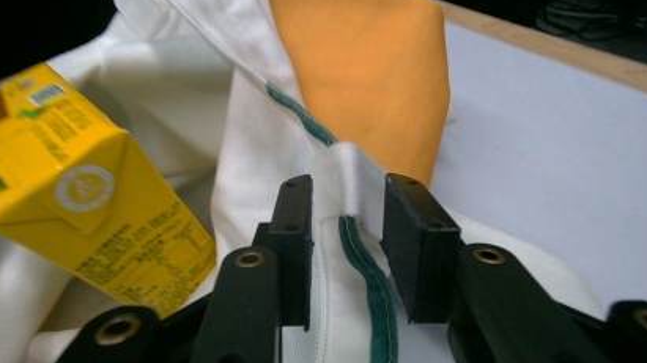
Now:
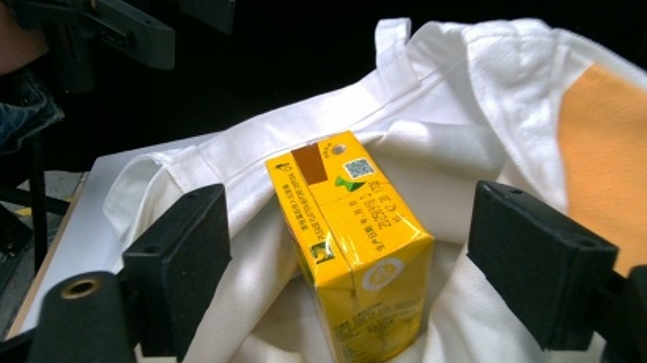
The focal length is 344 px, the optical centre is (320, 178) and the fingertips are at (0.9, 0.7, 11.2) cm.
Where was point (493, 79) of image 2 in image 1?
out of view
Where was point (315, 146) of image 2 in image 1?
out of view
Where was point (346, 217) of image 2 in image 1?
[24, 144]
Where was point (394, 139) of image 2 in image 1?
[115, 64]
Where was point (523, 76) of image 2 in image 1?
out of view
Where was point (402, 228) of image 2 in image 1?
[90, 133]
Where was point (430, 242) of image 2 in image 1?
[126, 137]
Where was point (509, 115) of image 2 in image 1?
[208, 4]
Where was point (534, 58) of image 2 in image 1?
out of view
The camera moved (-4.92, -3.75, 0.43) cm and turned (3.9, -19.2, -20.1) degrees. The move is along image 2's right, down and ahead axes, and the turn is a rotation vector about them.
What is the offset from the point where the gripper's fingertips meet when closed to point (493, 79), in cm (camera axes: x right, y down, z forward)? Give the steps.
Same point in image 1: out of view, so can't triangulate
Depth by eye ~ 13.6 cm
Right of the camera = (x - centre x) * depth / focal length = (493 - 320) * 13.6 / 344 = 6.8 cm
Down from the camera = (y - centre y) * depth / focal length = (79 - 178) * 13.6 / 344 = -3.9 cm
Offset = (right, down, depth) - fingertips = (6.8, -3.9, 13.6) - (0.9, 0.7, 11.2) = (5.9, -4.6, 2.4) cm
Between the fingers? no
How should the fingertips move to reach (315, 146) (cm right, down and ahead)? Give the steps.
Same point in image 1: out of view, so can't triangulate
Depth by eye ~ 14.3 cm
Right of the camera = (x - centre x) * depth / focal length = (315 - 320) * 14.3 / 344 = -0.2 cm
Down from the camera = (y - centre y) * depth / focal length = (146 - 178) * 14.3 / 344 = -1.3 cm
Offset = (right, down, depth) - fingertips = (-0.2, -1.3, 14.3) - (0.9, 0.7, 11.2) = (-1.1, -2.0, 3.1) cm
Between the fingers? no
